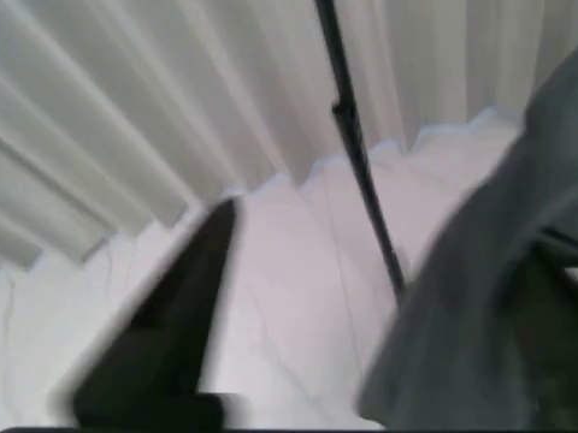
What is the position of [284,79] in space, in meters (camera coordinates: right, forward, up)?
(-0.011, 1.243, 0.432)

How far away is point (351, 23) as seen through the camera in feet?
3.586

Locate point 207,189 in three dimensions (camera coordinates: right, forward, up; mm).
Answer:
(-310, 1539, 103)

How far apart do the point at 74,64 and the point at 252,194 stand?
2.326ft

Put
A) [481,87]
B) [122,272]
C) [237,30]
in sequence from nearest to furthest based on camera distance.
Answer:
[237,30]
[481,87]
[122,272]

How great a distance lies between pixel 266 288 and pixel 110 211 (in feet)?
2.272

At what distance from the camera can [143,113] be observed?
4.123 feet

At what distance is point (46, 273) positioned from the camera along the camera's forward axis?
166.9 cm

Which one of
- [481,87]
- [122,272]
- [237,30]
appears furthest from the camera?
[122,272]

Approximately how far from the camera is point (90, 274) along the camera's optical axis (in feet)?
5.186

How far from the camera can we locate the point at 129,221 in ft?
5.198

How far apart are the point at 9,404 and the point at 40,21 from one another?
1.219 metres

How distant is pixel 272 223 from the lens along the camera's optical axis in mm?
1437

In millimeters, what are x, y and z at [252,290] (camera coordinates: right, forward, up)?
(-118, 1301, -246)

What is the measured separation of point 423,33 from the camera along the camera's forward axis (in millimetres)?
1125

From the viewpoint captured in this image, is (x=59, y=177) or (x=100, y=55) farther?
(x=59, y=177)

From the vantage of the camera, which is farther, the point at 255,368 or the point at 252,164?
the point at 252,164

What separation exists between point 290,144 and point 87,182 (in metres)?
0.719

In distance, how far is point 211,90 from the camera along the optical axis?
1234 mm

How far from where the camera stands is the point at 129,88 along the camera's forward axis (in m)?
1.193

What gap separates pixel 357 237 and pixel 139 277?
32.26 inches

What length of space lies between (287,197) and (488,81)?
0.812 m
